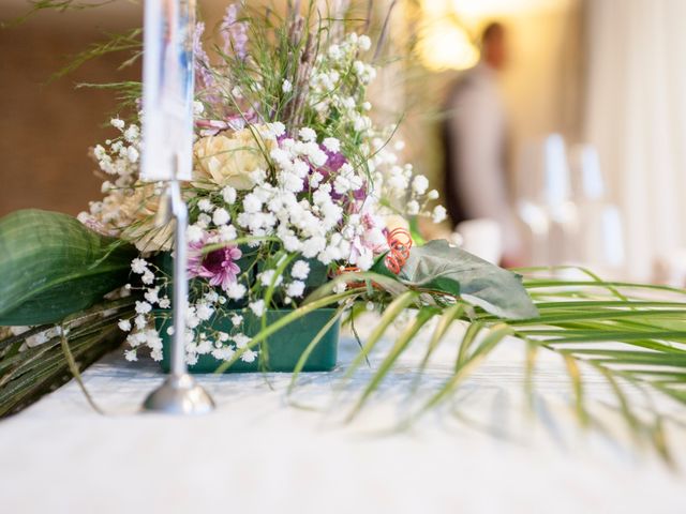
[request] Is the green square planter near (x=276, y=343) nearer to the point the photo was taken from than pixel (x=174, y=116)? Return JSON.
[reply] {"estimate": false}
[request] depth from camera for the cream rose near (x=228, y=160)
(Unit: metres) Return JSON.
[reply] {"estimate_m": 0.837}
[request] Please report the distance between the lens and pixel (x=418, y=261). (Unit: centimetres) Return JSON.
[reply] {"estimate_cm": 86.5}
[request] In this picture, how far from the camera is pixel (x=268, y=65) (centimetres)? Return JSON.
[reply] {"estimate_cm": 89.9}
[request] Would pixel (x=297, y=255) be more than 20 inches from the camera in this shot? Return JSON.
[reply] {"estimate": true}
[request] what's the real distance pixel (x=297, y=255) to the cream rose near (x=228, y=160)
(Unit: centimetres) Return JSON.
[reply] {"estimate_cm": 8.7}
